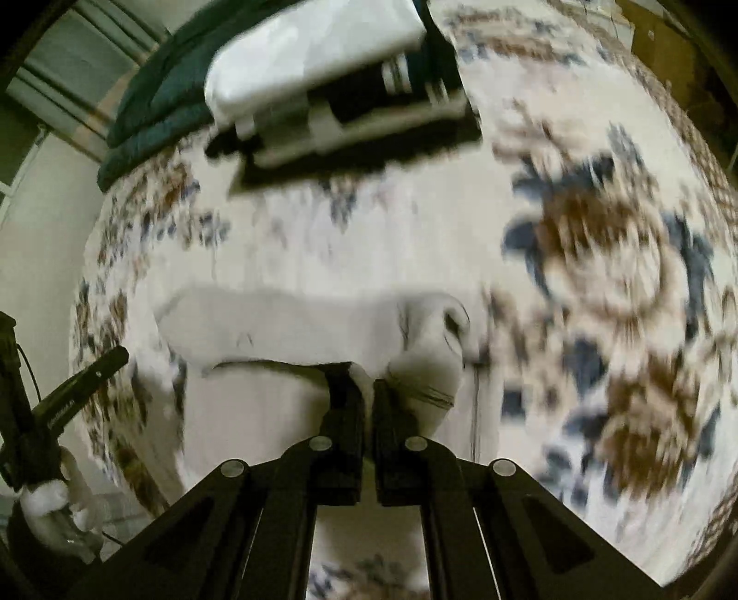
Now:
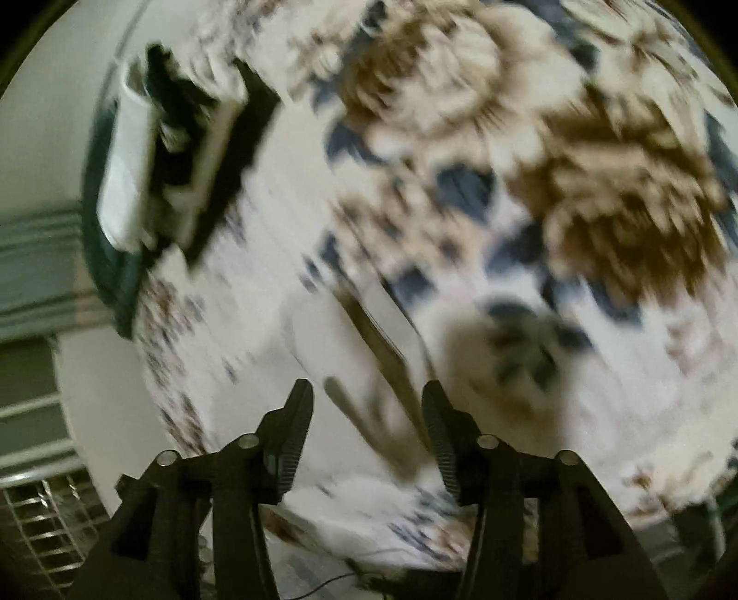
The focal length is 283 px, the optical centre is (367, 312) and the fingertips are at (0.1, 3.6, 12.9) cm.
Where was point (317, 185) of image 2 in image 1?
[478, 256]
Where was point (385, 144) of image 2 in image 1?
[558, 282]
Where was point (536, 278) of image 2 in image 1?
[584, 449]
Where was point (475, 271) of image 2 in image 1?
[557, 424]
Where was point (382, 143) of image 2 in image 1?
[555, 278]
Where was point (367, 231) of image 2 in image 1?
[501, 335]
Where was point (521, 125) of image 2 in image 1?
[638, 349]
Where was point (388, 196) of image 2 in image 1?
[535, 325]
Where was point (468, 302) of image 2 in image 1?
[540, 441]
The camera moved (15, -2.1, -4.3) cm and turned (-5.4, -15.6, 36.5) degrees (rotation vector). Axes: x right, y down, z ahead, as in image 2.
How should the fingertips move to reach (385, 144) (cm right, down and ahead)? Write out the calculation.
Same point in image 1: (558, 282)
Lens distortion: too large to triangulate
Depth by eye ≈ 20.0 cm
Right of the camera ≈ 1.4 cm
Down from the camera ≈ -13.6 cm
From the fingertips = (right, down, depth) − fingertips = (1.4, -13.6, 20.0) − (0.1, 3.6, 12.9) = (1.3, -17.2, 7.1) cm
Between the fingers? no
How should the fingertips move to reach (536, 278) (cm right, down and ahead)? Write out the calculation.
Same point in image 1: (584, 449)
Lens distortion: too large to triangulate
Depth by eye ≈ 15.4 cm
Right of the camera ≈ 10.6 cm
Down from the camera ≈ -2.1 cm
From the fingertips = (right, down, depth) − fingertips = (10.6, -2.1, 15.4) − (0.1, 3.6, 12.9) = (10.5, -5.7, 2.5) cm
Between the fingers? no
